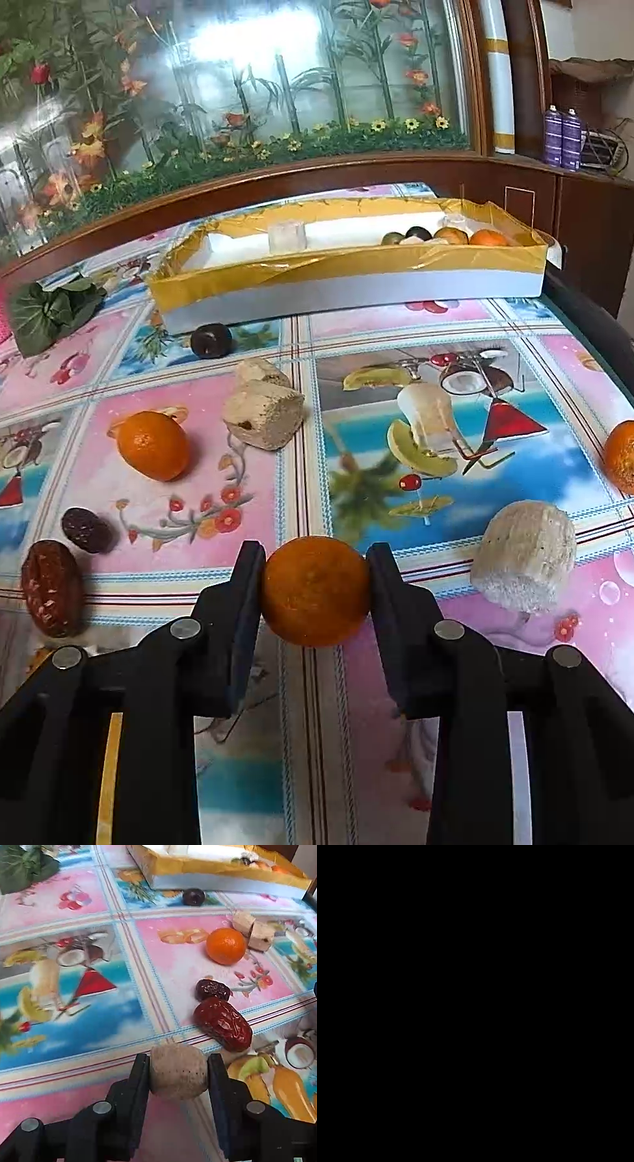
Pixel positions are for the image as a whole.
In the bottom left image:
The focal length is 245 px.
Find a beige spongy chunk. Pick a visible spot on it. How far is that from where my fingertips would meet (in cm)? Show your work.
Where the fingertips would meet: pixel (178, 1060), depth ≈ 13.1 cm
Beige spongy chunk: pixel (178, 1073), depth ≈ 10.6 cm
Ahead = object depth − fingertip depth = 10.6 − 13.1 = -2.5 cm
Right of the fingertips ≈ 0.0 cm
Down from the fingertips ≈ 0.0 cm
Distance = √(ahead² + right² + down²) = √((-2.5)² + 0.0² + 0.0²) = 2.5 cm
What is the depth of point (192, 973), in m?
0.210
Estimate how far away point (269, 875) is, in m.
0.314
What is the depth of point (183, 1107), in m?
0.139
